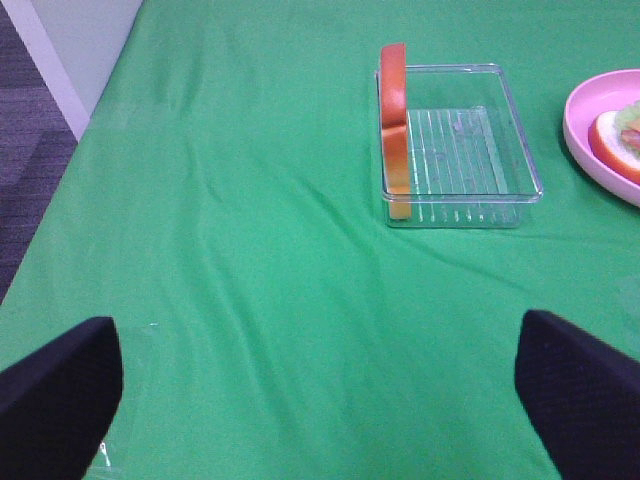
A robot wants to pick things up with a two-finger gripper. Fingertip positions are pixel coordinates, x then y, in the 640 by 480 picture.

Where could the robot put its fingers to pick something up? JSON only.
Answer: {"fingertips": [[365, 105], [416, 102]]}

